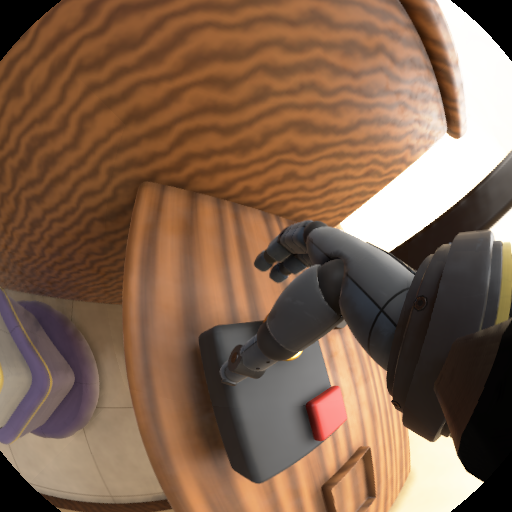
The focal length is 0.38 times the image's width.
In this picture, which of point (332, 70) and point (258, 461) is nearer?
point (258, 461)

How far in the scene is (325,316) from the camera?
67mm

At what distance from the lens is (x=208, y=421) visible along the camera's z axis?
0.497 feet

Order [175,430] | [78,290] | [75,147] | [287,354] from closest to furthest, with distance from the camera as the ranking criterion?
[287,354]
[175,430]
[75,147]
[78,290]

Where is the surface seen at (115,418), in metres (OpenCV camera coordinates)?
(-0.608, 0.704, 0.463)

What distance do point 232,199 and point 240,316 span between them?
22.5 cm

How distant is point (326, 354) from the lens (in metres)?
0.30

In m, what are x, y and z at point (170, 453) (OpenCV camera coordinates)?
(-0.086, 0.199, 0.107)

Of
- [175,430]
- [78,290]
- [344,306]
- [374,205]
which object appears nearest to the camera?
[344,306]

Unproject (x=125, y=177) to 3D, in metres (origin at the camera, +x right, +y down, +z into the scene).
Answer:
(-0.214, -0.129, 0.249)

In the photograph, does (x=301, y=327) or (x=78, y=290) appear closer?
(x=301, y=327)

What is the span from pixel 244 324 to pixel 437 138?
1.968 ft

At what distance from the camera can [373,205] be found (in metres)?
1.96

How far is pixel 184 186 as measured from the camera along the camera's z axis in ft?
1.01

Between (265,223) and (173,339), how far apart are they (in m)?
0.29

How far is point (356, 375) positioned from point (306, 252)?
366mm

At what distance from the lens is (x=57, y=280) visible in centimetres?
41.4

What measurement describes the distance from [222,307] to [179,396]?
0.12 meters

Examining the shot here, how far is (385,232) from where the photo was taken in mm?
1824

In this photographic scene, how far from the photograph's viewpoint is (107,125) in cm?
16.5

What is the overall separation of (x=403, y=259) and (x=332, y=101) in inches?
10.70

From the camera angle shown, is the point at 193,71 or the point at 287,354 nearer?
the point at 287,354

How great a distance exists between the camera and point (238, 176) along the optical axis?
32.0 centimetres
